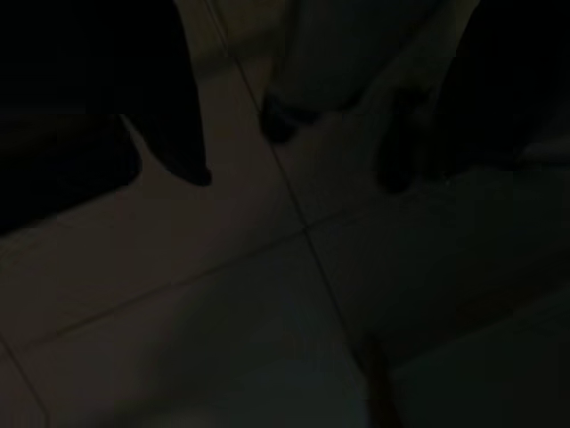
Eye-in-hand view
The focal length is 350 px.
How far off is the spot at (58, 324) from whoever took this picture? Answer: The camera is 653 millimeters from the spot at (58, 324).
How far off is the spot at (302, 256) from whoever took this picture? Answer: The camera is 657 millimeters from the spot at (302, 256).
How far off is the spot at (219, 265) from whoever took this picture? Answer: The camera is 651 millimeters from the spot at (219, 265).
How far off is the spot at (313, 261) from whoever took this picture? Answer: The camera is 661 millimeters from the spot at (313, 261).
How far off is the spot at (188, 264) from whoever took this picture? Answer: The camera is 649 millimeters from the spot at (188, 264).
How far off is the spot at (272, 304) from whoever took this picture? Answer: The camera is 668 millimeters from the spot at (272, 304).
